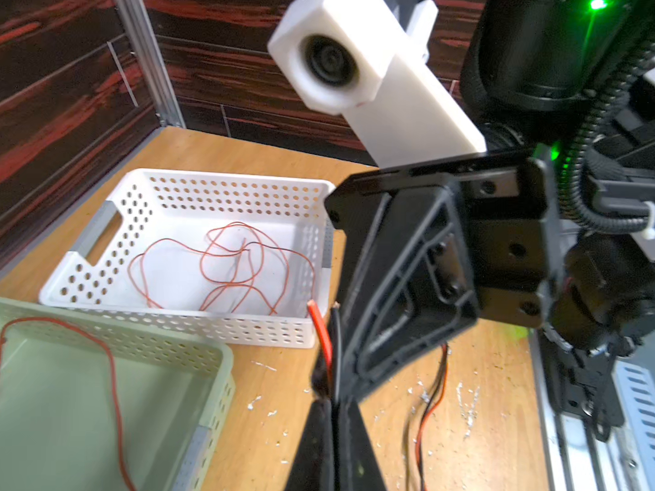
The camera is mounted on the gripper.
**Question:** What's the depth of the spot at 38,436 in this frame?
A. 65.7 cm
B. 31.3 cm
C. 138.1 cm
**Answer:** B

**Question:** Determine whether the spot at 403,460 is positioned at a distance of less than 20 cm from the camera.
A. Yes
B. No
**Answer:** B

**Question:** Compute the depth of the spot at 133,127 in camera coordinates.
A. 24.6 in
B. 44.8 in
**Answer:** A

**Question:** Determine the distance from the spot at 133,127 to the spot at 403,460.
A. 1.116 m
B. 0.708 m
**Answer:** B

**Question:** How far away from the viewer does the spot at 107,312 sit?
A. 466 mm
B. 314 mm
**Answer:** B

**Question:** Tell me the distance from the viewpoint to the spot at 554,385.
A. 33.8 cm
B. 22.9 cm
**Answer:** A

